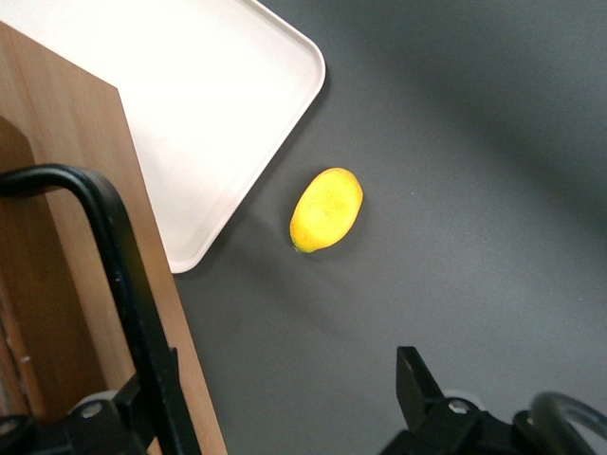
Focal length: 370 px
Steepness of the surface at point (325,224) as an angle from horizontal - 3 degrees
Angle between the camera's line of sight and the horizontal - 83 degrees
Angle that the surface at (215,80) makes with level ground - 0 degrees
